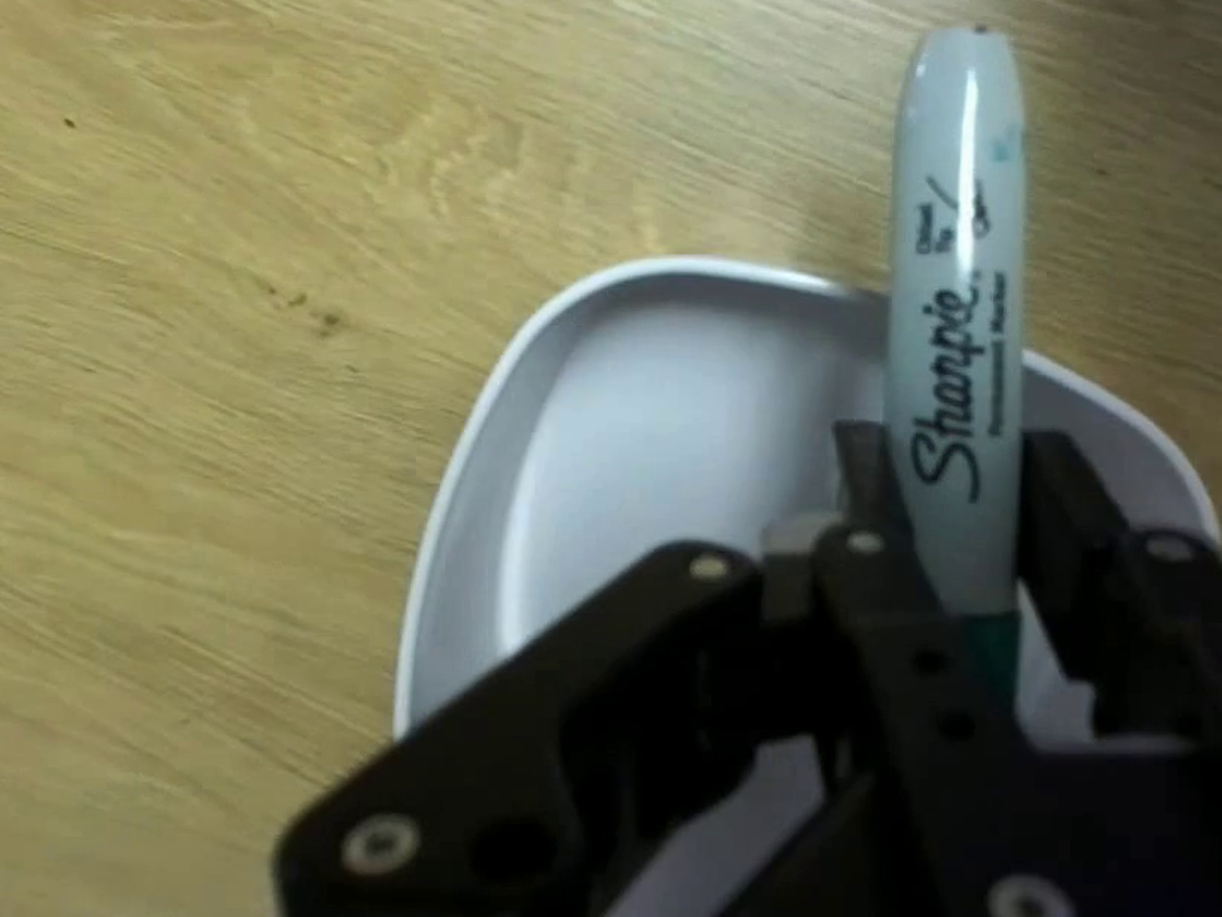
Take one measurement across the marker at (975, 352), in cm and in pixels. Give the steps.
Actual size ≈ 2.0 cm
Edges: (888, 351), (1022, 354)
Apparent size = sqrt((1022 - 888)^2 + (354 - 351)^2) = 134 px
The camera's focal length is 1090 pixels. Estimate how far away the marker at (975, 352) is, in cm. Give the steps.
Depth = focal length * actual size / apparent size = 1090 * 2.0 / 134 = 16.3 cm
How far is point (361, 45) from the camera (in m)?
0.283
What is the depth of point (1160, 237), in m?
0.284
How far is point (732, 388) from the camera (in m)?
0.291
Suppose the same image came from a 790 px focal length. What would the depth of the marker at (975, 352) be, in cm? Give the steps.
Depth = focal length * actual size / apparent size = 790 * 2.0 / 134 = 11.8 cm
